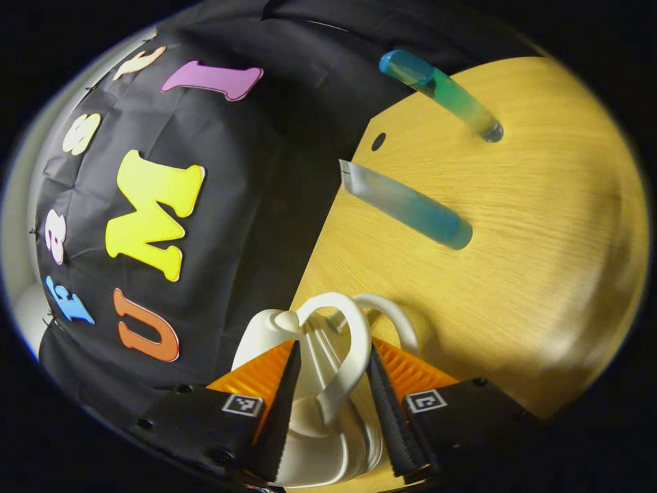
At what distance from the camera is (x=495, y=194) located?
0.493ft

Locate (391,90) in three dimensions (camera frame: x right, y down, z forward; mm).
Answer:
(177, -509, 446)

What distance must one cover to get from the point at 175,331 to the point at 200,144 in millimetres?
635

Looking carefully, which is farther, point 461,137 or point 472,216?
point 461,137

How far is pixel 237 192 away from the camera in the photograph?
0.470m

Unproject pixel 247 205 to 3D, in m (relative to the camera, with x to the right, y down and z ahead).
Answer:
(-0.193, -0.110, 0.484)

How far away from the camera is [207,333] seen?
0.549m

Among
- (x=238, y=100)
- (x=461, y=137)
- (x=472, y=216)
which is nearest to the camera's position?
(x=472, y=216)

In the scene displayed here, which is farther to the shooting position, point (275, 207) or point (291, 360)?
point (275, 207)

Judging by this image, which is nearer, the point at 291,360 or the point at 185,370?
the point at 291,360

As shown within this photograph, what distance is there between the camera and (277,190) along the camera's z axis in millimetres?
494

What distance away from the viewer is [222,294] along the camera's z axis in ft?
1.734

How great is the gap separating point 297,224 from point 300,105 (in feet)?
1.171

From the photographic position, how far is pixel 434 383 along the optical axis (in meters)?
0.073

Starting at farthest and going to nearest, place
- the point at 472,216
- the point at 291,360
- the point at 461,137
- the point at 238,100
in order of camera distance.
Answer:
the point at 238,100
the point at 461,137
the point at 472,216
the point at 291,360

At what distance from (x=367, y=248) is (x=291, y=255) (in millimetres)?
270

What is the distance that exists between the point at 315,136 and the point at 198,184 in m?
0.318

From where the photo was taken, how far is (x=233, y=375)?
0.082m

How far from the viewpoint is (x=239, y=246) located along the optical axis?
0.506 metres

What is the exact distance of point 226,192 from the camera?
0.464 m

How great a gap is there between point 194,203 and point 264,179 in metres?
0.190

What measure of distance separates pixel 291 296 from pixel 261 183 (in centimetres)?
34.8

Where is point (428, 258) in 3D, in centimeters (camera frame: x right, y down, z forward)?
(10.6, 1.4, 21.2)
